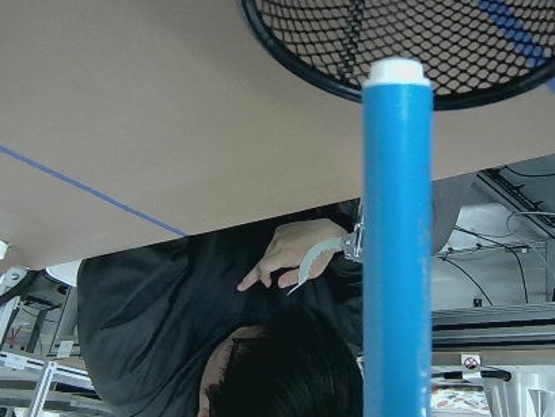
What depth would a depth sensor at the camera report for the spot at 543,88 (mm)? No need to be exact. Number only.
=> 324
which of the spot at 33,144 and the spot at 519,309 does the camera see from farther away
=> spot at 519,309
The spot at 292,175 and the spot at 506,372: how much farther off is the second one (mm)? No need to be exact. Number only.
=> 579
Which one is closer to the lens, the spot at 97,243 or the spot at 519,395, in this image?
=> spot at 97,243
Find the distance between the spot at 519,309 and the spot at 543,88. I need it in mm. No need to be exact. Number only.
=> 760
